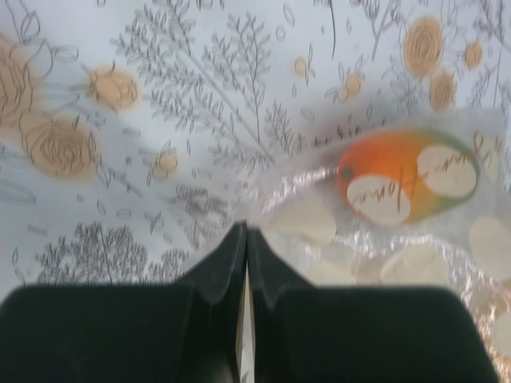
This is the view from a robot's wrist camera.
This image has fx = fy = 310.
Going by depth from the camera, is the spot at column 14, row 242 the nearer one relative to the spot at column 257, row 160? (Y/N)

Y

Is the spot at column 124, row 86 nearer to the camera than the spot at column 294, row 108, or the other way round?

the spot at column 124, row 86

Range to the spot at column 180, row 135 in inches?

about 6.8 inches

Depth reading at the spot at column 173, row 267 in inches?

about 7.6 inches

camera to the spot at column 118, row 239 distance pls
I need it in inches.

about 6.9 inches

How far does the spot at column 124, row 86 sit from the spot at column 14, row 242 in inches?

about 3.8 inches

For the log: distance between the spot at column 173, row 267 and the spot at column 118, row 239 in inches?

about 1.5 inches

